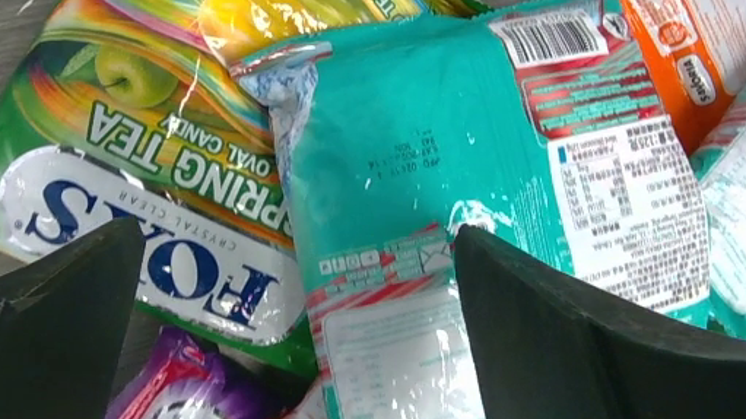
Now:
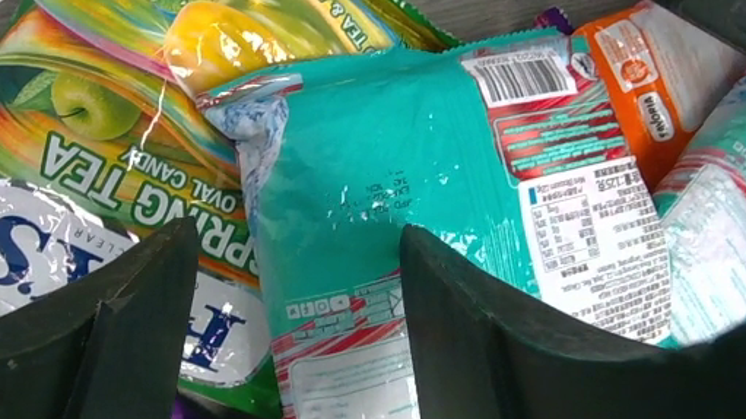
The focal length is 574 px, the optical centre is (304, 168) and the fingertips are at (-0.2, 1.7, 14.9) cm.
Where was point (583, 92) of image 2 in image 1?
[614, 52]
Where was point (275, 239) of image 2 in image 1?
[307, 198]
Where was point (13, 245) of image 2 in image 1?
[64, 208]
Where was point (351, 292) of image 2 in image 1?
[380, 248]
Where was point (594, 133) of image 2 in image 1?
[627, 92]
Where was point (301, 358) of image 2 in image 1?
[333, 311]
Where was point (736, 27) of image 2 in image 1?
out of view
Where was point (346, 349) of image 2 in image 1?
[377, 302]
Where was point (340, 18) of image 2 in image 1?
out of view
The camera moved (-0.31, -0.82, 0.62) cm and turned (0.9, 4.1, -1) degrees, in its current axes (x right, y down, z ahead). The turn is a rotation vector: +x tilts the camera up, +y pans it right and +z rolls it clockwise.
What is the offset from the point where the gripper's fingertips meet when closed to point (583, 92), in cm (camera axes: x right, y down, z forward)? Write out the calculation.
Same point in image 1: (614, 52)
Lens distortion: small
With the camera's turn undone = (614, 52) rotated by (-0.9, -4.1, 1) degrees = (564, 70)
Parallax in y = 70 - 92 = -22 px
Pixels from centre = 70 - 168 = -98 px
Depth = (focal length * move down - pixels from centre * move ahead) / parallax = (574 * (-0.82) - (-98) * 0.62) / (-22) = (-470.68 - (-60.76)) / (-22) = -409.92 / (-22) = 18.6 cm
Right of the camera = (x - centre x) * depth / focal length = (583 - 304) * 18.6 / 574 = 9.0 cm
Down from the camera = (y - centre y) * depth / focal length = (92 - 168) * 18.6 / 574 = -2.5 cm
Offset = (right, down, depth) - fingertips = (9.0, -2.5, 18.6) - (-0.2, 1.7, 14.9) = (9.2, -4.2, 3.7) cm
Would closing now pinch that exact spot? no
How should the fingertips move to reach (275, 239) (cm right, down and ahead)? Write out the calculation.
Same point in image 1: (307, 198)
Lens distortion: small
With the camera's turn undone = (307, 198) rotated by (-0.9, -4.1, 1) degrees = (265, 207)
Parallax in y = 207 - 239 = -32 px
Pixels from centre = 207 - 168 = 39 px
Depth = (focal length * move down - pixels from centre * move ahead) / parallax = (574 * (-0.82) - 39 * 0.62) / (-32) = (-470.68 - 24.18) / (-32) = -494.86 / (-32) = 15.5 cm
Right of the camera = (x - centre x) * depth / focal length = (275 - 304) * 15.5 / 574 = -0.8 cm
Down from the camera = (y - centre y) * depth / focal length = (239 - 168) * 15.5 / 574 = 1.9 cm
Offset = (right, down, depth) - fingertips = (-0.8, 1.9, 15.5) - (-0.2, 1.7, 14.9) = (-0.6, 0.2, 0.6) cm
Would closing now pinch that exact spot? yes
